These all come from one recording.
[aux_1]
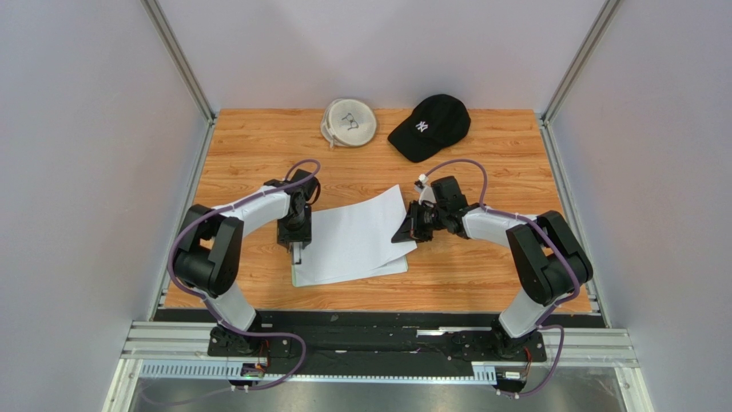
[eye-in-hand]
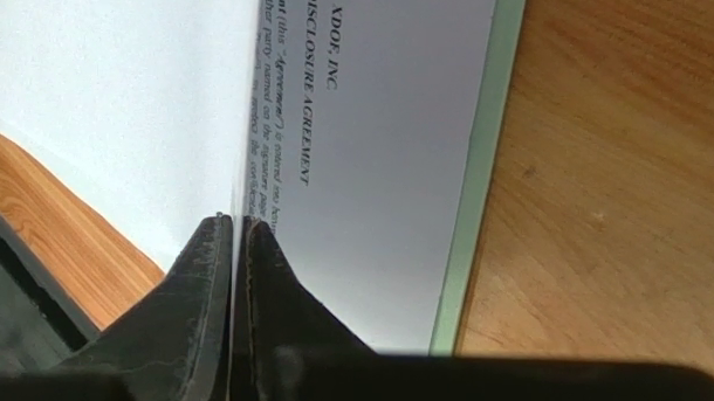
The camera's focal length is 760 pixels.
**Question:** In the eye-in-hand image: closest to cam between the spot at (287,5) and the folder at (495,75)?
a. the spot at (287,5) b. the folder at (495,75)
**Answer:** b

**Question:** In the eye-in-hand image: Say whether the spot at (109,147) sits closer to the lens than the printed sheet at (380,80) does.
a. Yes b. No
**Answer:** b

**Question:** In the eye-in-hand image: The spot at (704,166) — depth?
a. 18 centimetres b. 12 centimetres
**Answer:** b

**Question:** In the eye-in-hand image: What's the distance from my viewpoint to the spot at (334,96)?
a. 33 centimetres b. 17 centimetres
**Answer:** b

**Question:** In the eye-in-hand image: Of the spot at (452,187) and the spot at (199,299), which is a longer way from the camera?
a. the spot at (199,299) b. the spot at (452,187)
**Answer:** b

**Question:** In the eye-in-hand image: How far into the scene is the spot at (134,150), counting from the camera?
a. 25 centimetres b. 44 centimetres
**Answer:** a

